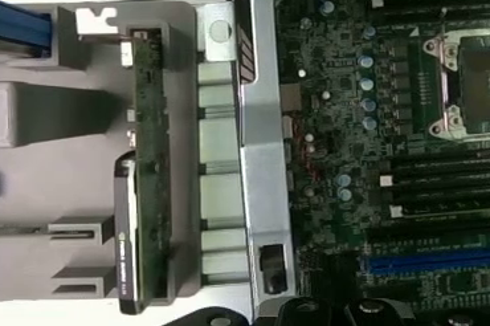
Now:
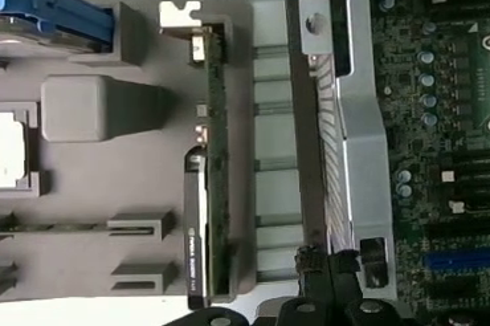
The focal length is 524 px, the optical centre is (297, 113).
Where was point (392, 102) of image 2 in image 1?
[333, 106]
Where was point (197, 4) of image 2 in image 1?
[113, 11]
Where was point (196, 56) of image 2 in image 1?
[125, 62]
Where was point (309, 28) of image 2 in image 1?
[212, 35]
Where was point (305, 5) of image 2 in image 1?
[210, 12]
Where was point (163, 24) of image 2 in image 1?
[80, 31]
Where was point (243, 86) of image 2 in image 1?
[185, 90]
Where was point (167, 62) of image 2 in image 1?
[111, 67]
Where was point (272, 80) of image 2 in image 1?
[216, 84]
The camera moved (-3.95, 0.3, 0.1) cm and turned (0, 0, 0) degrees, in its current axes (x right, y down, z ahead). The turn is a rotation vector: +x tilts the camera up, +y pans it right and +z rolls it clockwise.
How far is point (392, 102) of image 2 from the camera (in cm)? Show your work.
Match in image 1: (333, 106)
Lens distortion: small
Corrected for the turn = (333, 106) rotated by (0, 0, 0) degrees = (333, 106)
Parallax in x = 333 − 392 = -59 px
Pixels from centre = 333 − 297 = 36 px
Depth = (focal length × move right − pixels from centre × move ahead) ÷ parallax = (524 × (-3.95) − 36 × 0.1) ÷ (-59) = (-2069.8 − 3.6) ÷ (-59) = -2073.4 ÷ (-59) = 35.1 cm
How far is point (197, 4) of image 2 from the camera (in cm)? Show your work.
Match in image 1: (113, 11)
Lens distortion: small
Corrected for the turn = (113, 11) rotated by (0, 0, 0) degrees = (113, 11)
Parallax in x = 113 − 197 = -84 px
Pixels from centre = 113 − 297 = -184 px
Depth = (focal length × move right − pixels from centre × move ahead) ÷ parallax = (524 × (-3.95) − (-184) × 0.1) ÷ (-84) = (-2069.8 − (-18.4)) ÷ (-84) = -2051.4 ÷ (-84) = 24.4 cm
